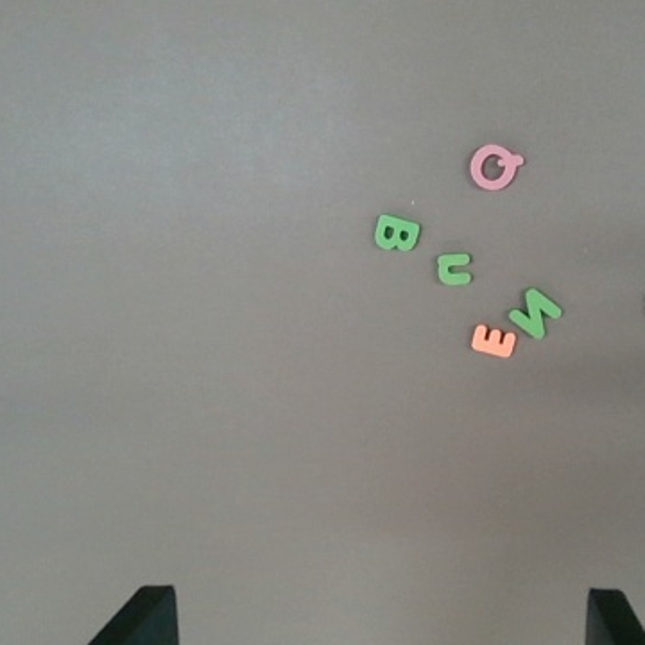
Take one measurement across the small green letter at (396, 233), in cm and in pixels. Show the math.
True size ≈ 3.3 cm
Edges: (377, 229), (419, 239)
Apparent size = √((419 - 377)² + (239 - 229)²) = 43 px
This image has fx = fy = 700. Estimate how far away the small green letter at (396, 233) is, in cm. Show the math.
Distance from the camera = focal length × true size / apparent size = 700 × 3.3 / 43 = 53.7 cm
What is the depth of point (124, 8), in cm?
50.0
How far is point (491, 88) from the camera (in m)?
0.504
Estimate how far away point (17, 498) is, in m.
0.607
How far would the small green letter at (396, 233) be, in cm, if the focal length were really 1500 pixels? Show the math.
Distance from the camera = focal length × true size / apparent size = 1500 × 3.3 / 43 = 115.1 cm
